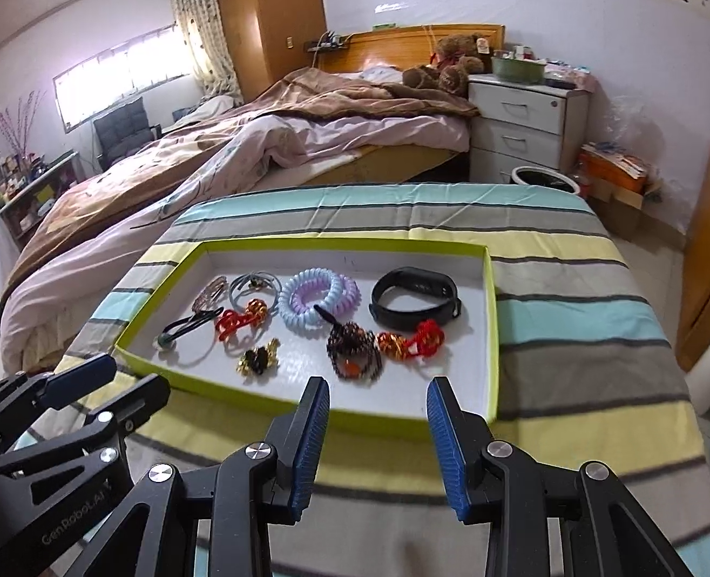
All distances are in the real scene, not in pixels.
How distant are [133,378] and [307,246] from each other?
196mm

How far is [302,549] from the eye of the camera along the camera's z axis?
13.0cm

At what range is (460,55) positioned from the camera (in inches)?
45.33

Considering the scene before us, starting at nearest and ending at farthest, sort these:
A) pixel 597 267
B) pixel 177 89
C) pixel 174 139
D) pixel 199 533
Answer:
pixel 199 533, pixel 597 267, pixel 174 139, pixel 177 89

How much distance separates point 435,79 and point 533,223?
3.986ft

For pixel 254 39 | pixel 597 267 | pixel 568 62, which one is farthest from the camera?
pixel 254 39

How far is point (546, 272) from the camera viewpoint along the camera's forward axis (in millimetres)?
257

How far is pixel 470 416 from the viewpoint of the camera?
0.295 feet

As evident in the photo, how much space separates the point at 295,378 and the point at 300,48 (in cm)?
258.0

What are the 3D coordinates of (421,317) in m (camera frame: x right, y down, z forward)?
(0.045, 0.020, 0.218)

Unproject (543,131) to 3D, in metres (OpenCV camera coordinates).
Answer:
(0.655, -0.568, 0.940)

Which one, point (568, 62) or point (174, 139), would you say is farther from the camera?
point (174, 139)

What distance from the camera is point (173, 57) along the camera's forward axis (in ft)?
6.61

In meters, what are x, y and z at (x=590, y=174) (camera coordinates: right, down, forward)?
(0.948, -0.482, 1.044)

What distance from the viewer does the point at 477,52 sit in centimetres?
112.8

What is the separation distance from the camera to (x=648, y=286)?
0.86 metres

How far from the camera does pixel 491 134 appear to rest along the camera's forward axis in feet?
3.65

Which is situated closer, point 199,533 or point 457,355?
point 199,533

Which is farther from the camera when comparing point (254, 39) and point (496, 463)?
point (254, 39)

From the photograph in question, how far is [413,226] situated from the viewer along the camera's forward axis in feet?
1.11

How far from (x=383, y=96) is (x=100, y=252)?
3.817 ft

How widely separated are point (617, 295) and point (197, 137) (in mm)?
1672

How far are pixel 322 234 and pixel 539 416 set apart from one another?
0.27 meters
